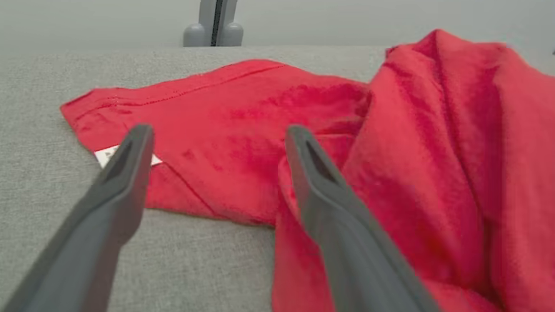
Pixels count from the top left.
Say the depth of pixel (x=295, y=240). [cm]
around 18.2 centimetres

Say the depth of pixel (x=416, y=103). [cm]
around 17.2 centimetres

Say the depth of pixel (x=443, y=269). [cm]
around 14.9 centimetres

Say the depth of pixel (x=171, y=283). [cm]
around 17.3 centimetres

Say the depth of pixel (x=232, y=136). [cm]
around 24.5 centimetres

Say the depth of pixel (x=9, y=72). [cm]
around 26.1 centimetres

